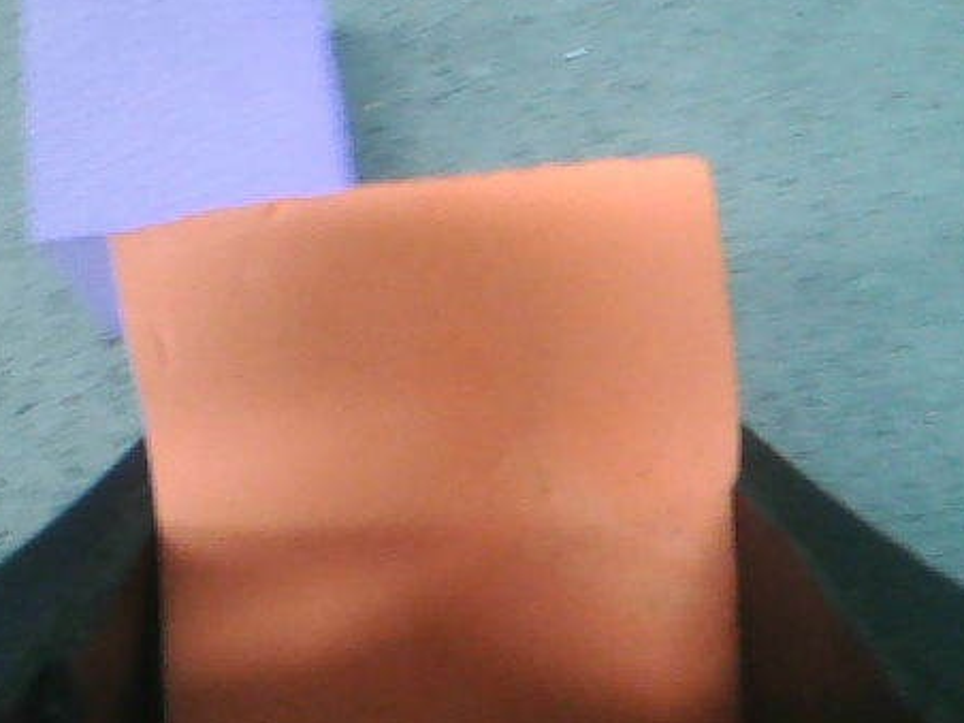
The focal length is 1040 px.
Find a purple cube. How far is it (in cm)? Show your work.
Location: (184, 99)
Endpoints: (29, 157), (346, 135)
Apparent span = √((346 − 29)² + (157 − 135)²) = 318 px
Real span ≈ 6.1 cm
Distance = focal length × real span ÷ apparent span = 1040 × 6.1 ÷ 318 = 19.9 cm
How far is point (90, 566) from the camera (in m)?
0.084
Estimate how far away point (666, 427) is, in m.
0.097
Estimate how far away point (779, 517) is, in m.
0.090
